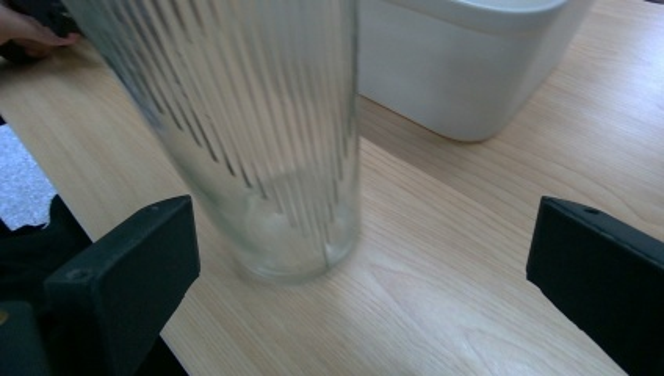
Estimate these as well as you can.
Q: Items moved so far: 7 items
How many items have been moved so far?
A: So far, 7 items have been moved.
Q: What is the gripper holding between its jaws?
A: Nothing, the jaws are open
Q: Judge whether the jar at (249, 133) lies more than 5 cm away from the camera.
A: Yes.
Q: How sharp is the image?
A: The image is somewhat soft and blurry.
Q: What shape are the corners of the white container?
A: Rounded
